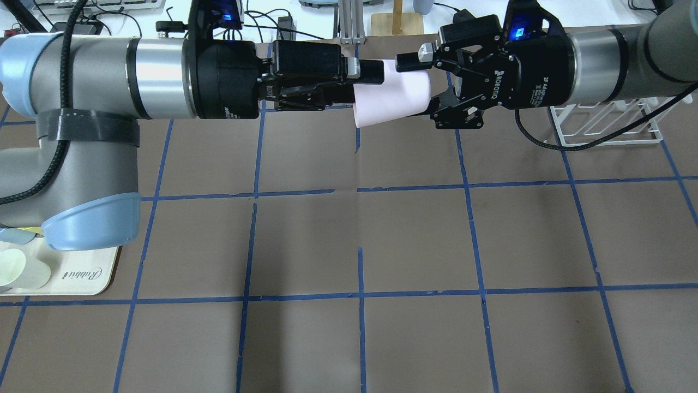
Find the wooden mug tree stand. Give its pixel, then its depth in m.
(396, 22), 1.141 m
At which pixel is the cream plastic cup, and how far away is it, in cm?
(12, 261), 80.4 cm
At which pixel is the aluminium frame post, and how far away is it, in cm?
(351, 12), 97.4 cm
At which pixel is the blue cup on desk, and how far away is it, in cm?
(421, 7), 118.1 cm
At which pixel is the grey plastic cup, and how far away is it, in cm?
(37, 273), 79.7 cm
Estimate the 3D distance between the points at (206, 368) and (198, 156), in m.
0.488
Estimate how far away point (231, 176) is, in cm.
91.7
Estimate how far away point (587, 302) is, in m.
0.752
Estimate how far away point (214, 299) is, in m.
0.798
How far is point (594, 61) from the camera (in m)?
0.382
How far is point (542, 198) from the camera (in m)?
0.848
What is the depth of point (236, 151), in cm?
94.8
